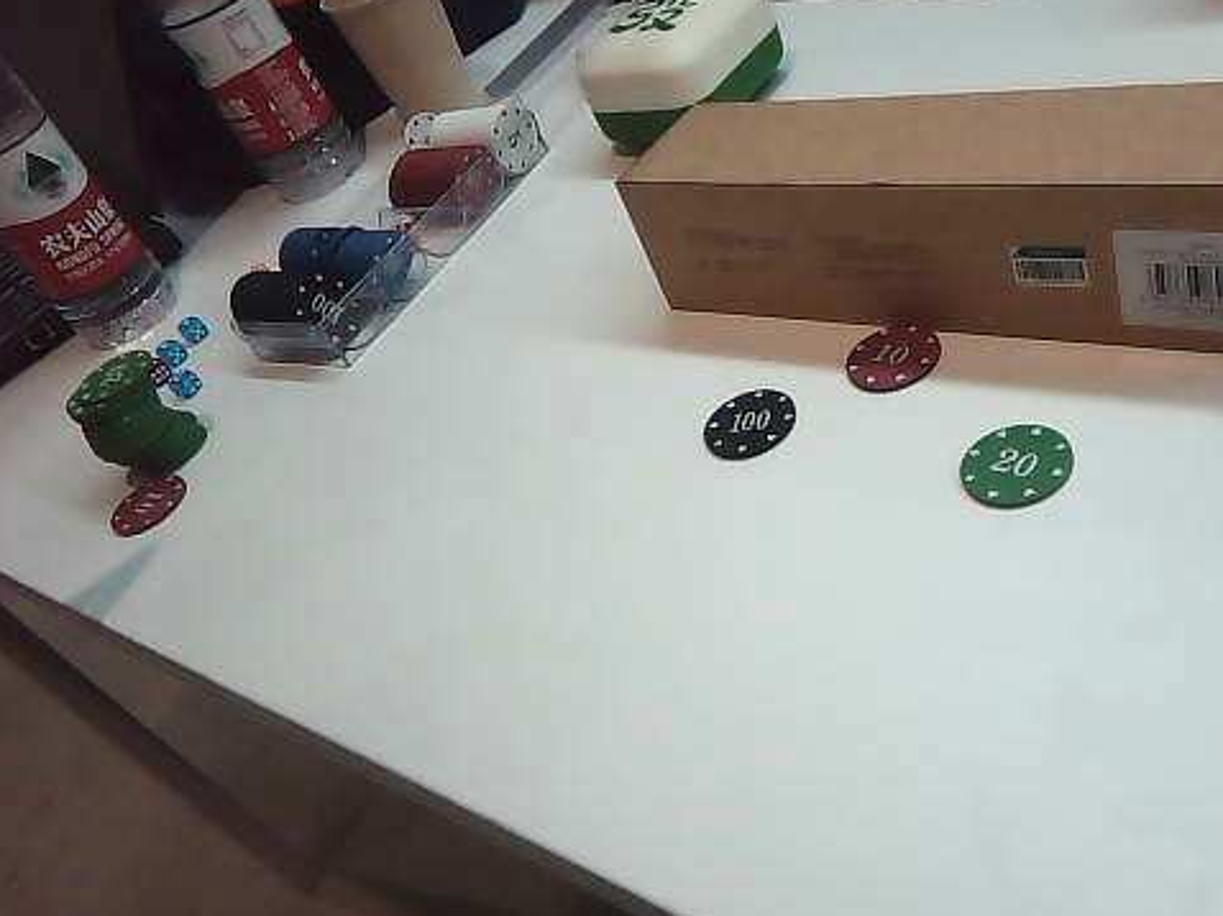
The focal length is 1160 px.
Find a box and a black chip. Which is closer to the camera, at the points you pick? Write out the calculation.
Box: at (1150, 213), depth ≈ 38.3 cm
Black chip: at (750, 423), depth ≈ 46.4 cm
Depths: 38.3 < 46.4
Closer: box
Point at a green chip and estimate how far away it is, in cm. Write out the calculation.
Position in the image: (1014, 466)
Edge pixels: (960, 466), (1073, 466)
Apparent span = 1073 - 960 = 113 px
Physical span ≈ 3.8 cm
Depth = focal length · physical span / apparent span = 1160 · 3.8 / 113 = 39.0 cm
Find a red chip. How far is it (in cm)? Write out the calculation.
Position in the image: (899, 354)
Edge pixels: (850, 379), (935, 337)
Apparent span = √((935 - 850)² + (379 - 337)²) = 95 px
Physical span ≈ 3.8 cm
Depth = focal length · physical span / apparent span = 1160 · 3.8 / 95 = 46.4 cm
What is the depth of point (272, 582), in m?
0.495
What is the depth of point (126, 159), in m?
0.743
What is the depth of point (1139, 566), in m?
0.355
